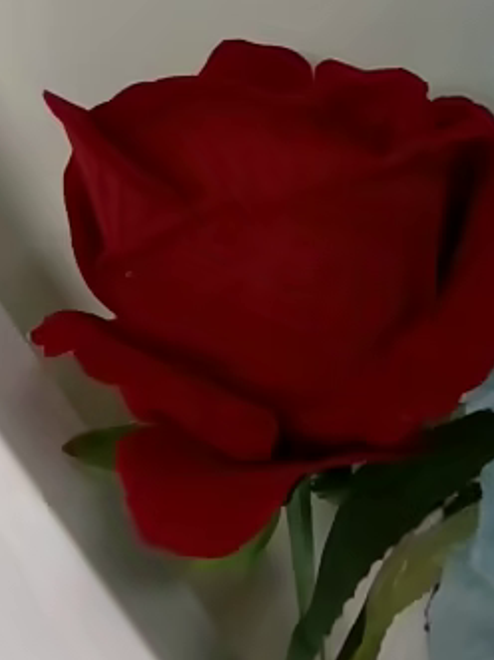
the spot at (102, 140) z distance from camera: 0.118 meters
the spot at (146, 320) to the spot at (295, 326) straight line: 0.024 meters
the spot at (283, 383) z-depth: 0.123 meters
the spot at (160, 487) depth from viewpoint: 0.127 meters
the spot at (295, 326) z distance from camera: 0.118 meters
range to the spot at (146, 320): 0.125 meters
